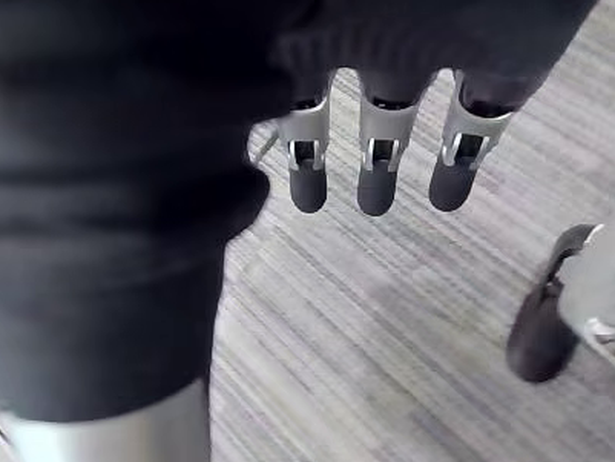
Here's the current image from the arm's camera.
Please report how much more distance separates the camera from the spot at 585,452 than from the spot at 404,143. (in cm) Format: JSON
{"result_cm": 32.3}
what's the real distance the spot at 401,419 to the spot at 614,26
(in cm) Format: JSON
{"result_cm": 53.3}
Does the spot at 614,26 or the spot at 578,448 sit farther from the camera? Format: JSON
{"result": "spot at 614,26"}
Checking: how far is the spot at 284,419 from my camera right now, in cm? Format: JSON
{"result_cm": 60.2}
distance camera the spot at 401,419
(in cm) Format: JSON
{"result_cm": 55.3}
